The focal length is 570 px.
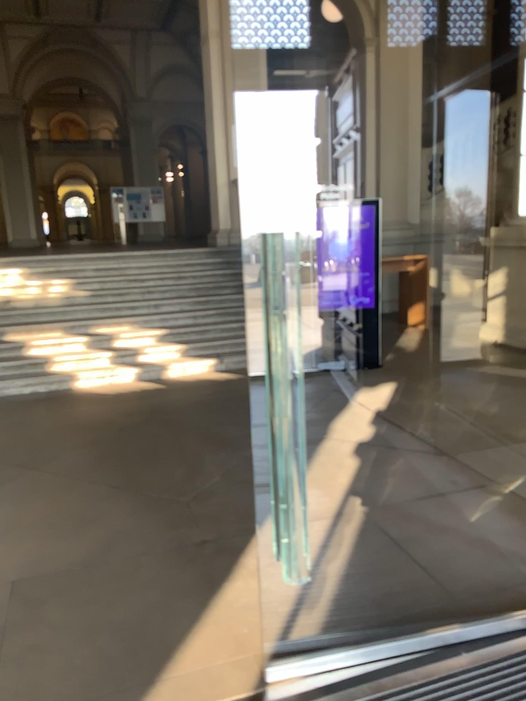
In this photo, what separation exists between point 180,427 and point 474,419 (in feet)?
7.67

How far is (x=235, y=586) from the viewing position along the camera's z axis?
2.50 m

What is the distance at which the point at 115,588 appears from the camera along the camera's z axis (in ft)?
8.27

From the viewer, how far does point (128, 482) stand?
3619 mm

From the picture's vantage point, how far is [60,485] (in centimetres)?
361

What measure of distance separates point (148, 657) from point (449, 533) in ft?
5.15

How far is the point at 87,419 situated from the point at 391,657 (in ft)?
11.2

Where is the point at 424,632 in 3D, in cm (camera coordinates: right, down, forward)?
(62, 110, 218)

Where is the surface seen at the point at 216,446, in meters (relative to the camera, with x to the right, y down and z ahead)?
(-0.33, 0.75, 4.16)

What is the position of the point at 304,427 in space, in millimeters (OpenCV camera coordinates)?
(334, 667, 4520)

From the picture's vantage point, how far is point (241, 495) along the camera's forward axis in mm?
3371

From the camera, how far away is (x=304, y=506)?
3164 mm

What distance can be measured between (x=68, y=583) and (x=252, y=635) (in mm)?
914

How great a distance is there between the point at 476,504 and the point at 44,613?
2.24m

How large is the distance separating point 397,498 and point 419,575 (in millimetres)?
737

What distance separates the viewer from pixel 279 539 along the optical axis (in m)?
2.81

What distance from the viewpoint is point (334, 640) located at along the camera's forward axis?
6.99 feet

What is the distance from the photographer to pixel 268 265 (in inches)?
71.6
